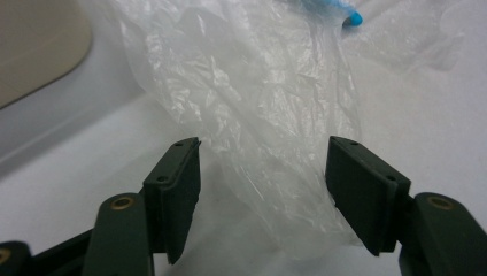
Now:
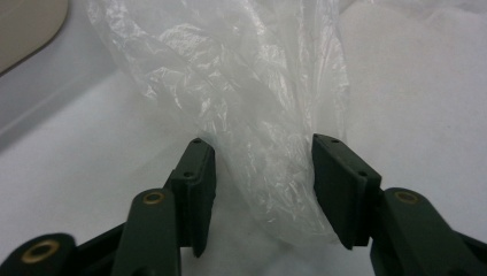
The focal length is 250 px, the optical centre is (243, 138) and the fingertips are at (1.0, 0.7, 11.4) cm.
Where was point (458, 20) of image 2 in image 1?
[430, 76]
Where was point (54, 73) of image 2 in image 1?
[71, 100]
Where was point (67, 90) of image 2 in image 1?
[82, 116]
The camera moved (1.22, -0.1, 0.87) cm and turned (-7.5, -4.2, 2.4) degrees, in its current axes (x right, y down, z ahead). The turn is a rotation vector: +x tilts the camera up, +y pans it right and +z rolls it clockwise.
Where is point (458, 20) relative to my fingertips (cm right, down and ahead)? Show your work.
Same point in image 1: (430, 76)
Lens distortion: small
Without the rotation = (430, 76) rotated by (7.5, 4.2, -2.4) degrees = (466, 25)
Disparity in x = 466 - 458 = 8 px, too small to triangulate
Depth ≈ 13.5 cm
Right of the camera = (x - centre x) · depth / focal length = (458 - 243) · 13.5 / 250 = 11.6 cm
Down from the camera = (y - centre y) · depth / focal length = (20 - 138) · 13.5 / 250 = -6.4 cm
From the fingertips = (right, down, depth) - fingertips = (11.6, -6.4, 13.5) - (1.0, 0.7, 11.4) = (10.6, -7.1, 2.1) cm
If I closed now, would that point be between the fingertips? no
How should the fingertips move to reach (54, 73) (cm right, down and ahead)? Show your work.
Same point in image 1: (71, 100)
Lens distortion: small
Without the rotation = (71, 100) rotated by (7.5, 4.2, -2.4) degrees = (91, 75)
Disparity in x = 91 - 54 = 37 px
Pixels from centre = 91 - 243 = -152 px
Depth = (focal length · move right - pixels from centre · move ahead) / disparity = (250 · 1.22 - (-152) · 0.87) / 37 = (305 - (-132.24)) / 37 = 437.24 / 37 = 11.8 cm
Right of the camera = (x - centre x) · depth / focal length = (54 - 243) · 11.8 / 250 = -8.9 cm
Down from the camera = (y - centre y) · depth / focal length = (73 - 138) · 11.8 / 250 = -3.1 cm
From the fingertips = (right, down, depth) - fingertips = (-8.9, -3.1, 11.8) - (1.0, 0.7, 11.4) = (-9.9, -3.8, 0.4) cm
If I closed now, would that point be between the fingertips? no
